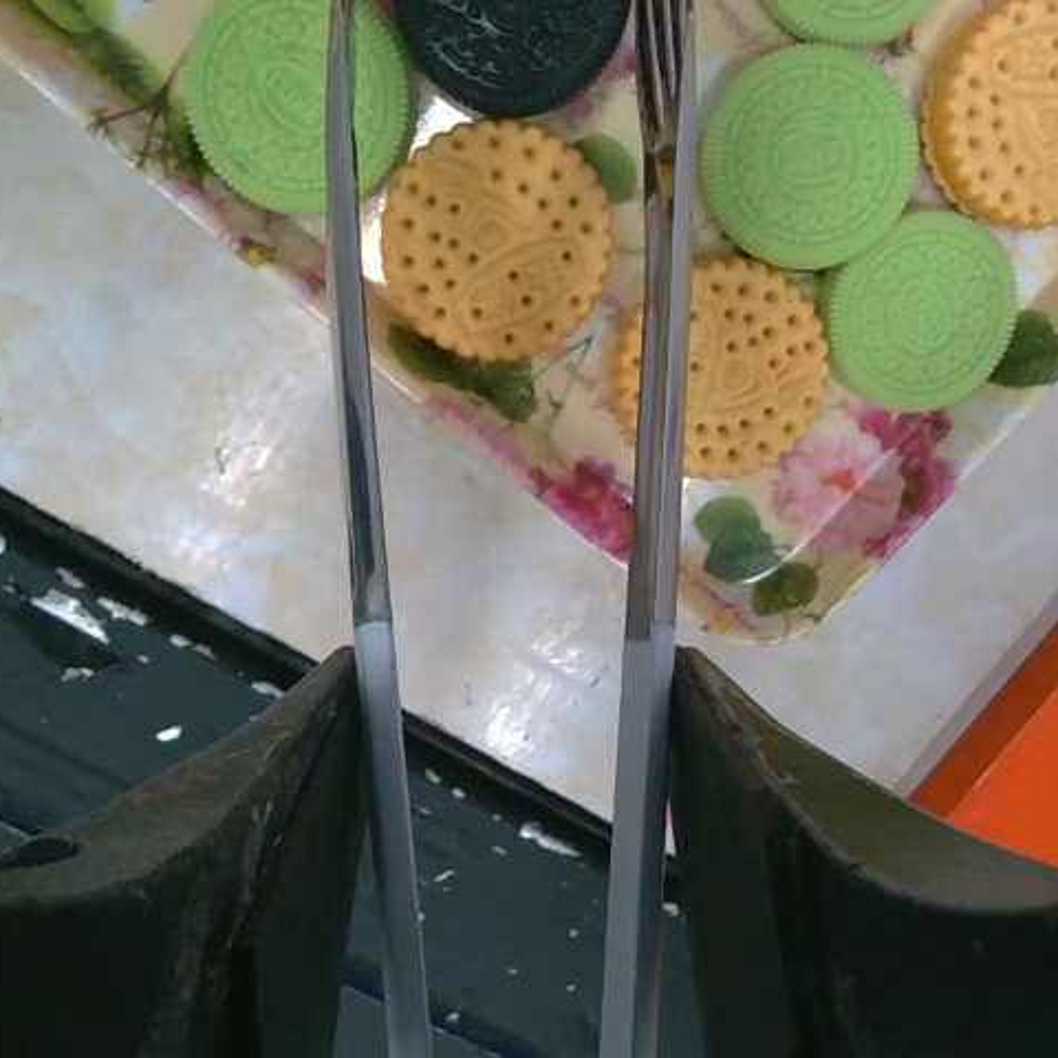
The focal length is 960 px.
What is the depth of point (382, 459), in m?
0.219
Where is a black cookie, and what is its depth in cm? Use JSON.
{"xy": [512, 54], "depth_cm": 18.7}
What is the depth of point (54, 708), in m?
0.224
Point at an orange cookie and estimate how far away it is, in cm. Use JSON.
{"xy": [1039, 93], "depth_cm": 19.7}
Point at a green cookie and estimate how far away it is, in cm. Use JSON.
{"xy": [922, 296], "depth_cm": 20.8}
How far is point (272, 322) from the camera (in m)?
0.208
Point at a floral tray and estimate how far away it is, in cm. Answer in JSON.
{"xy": [849, 494], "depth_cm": 22.9}
